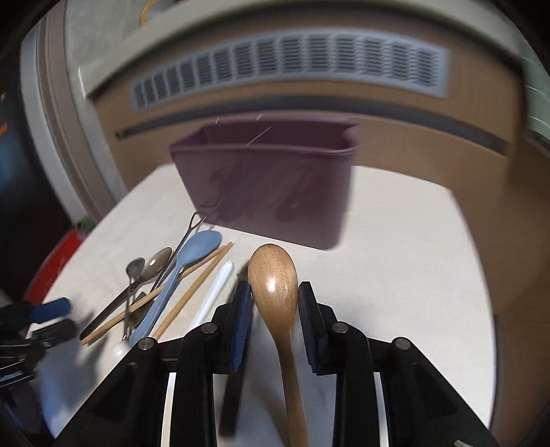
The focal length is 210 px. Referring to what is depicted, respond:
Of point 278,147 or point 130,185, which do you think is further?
point 130,185

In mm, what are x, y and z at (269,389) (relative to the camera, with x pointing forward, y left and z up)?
(121, 3, -111)

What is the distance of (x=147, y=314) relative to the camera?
0.167 metres

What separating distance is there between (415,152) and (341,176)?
8.50 inches

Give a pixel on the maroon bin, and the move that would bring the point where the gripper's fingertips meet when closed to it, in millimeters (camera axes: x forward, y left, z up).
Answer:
(272, 182), offset (39, 3, 77)

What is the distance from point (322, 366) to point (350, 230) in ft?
0.573

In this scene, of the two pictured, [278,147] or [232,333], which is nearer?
[232,333]

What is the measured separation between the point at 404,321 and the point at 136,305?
9.99 inches

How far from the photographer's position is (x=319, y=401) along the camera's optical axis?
4.34 inches

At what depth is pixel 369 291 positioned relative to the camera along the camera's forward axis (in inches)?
6.57

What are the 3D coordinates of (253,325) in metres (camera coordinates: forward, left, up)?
(0.160, 0.016, -0.075)

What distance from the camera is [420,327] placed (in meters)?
0.132

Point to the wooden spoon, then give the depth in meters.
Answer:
(277, 285), 0.120 meters

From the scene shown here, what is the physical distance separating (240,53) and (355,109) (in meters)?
0.194

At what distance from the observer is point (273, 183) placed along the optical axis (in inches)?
6.64

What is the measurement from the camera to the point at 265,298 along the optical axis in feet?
0.389

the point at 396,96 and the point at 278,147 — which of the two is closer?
the point at 278,147

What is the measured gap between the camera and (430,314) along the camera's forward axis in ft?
0.451

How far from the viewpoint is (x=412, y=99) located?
20.2 centimetres
